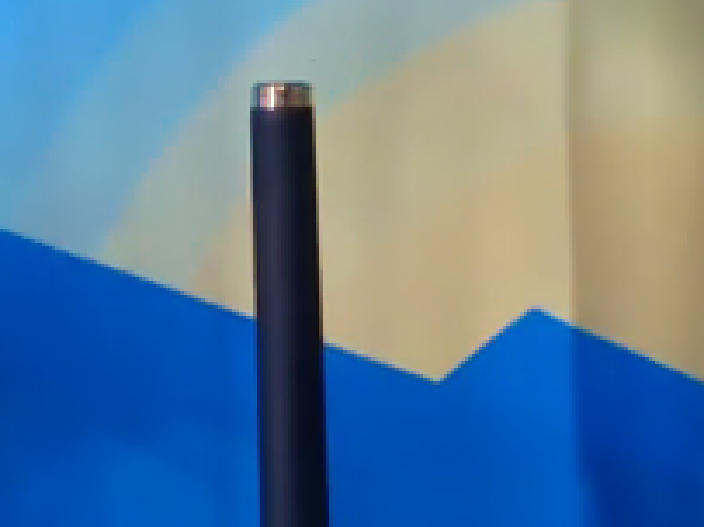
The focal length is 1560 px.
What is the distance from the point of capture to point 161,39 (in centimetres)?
35.5

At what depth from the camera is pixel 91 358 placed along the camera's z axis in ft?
1.230

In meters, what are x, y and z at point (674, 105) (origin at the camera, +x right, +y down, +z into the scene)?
(0.075, -0.037, 0.366)

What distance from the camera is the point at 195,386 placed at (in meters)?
0.378

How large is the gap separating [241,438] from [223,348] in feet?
0.078

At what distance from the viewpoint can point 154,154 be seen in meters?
0.362

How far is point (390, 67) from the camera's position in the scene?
360 mm

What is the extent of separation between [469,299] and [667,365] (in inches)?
2.04

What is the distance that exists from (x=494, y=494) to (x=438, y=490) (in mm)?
14

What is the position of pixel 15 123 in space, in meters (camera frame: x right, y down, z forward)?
(-0.077, -0.032, 0.358)

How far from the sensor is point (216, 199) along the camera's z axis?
14.40 inches

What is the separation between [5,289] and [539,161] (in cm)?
13.0

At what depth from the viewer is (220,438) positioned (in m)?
0.382

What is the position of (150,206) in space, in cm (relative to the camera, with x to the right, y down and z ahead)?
(-4.7, -1.3, 36.6)

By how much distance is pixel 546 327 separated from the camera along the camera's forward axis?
37.9 cm

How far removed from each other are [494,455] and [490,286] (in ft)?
0.145

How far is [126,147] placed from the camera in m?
0.361
